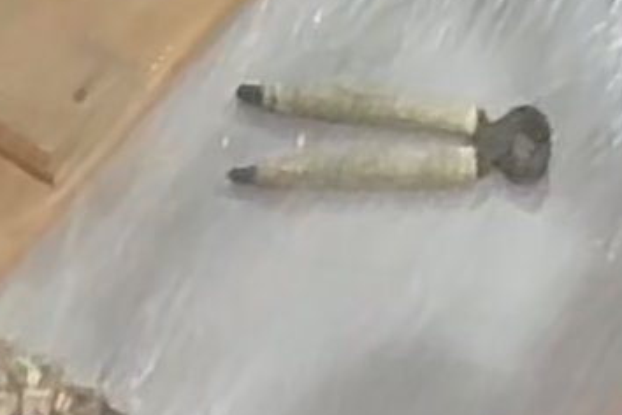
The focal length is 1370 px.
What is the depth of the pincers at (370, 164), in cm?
87.1
